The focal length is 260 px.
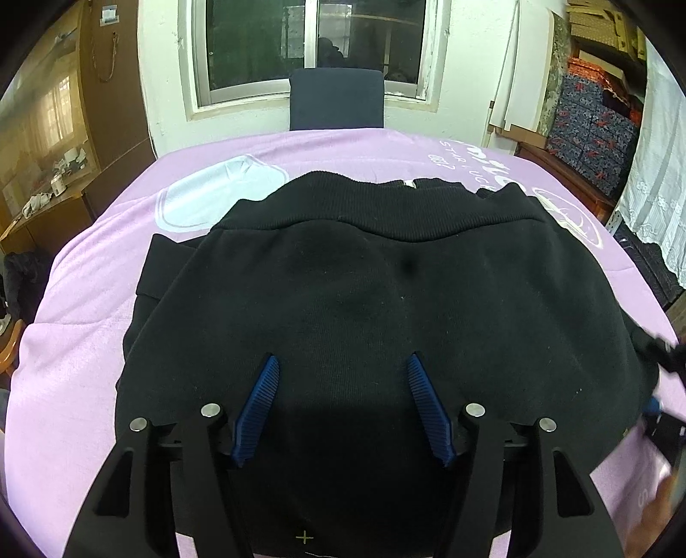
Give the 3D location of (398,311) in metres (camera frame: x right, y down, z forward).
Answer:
(0.029, 0.010, 0.135)

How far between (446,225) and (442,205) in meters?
0.018

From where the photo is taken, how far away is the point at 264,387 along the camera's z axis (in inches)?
3.83

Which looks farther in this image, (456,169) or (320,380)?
(456,169)

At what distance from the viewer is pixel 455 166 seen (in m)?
0.369

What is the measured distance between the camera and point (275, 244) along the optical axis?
0.521ft

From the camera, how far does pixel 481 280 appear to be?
0.475 ft

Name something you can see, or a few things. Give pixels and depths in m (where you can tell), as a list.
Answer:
- garment (386,309): 0.136 m
- navy chair (337,99): 0.861 m
- tabletop (77,343)

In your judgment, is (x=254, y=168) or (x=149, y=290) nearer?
(x=149, y=290)

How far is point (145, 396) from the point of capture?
9.9 centimetres

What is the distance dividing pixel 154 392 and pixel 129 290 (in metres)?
0.134

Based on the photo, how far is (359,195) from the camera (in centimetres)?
17.5

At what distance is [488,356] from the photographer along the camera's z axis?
118 millimetres

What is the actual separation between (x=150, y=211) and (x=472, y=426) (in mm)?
374

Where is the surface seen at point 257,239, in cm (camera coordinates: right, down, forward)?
(-5.5, -3.4, 16.2)

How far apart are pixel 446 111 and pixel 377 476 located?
134.0cm

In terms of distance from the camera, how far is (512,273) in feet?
0.492
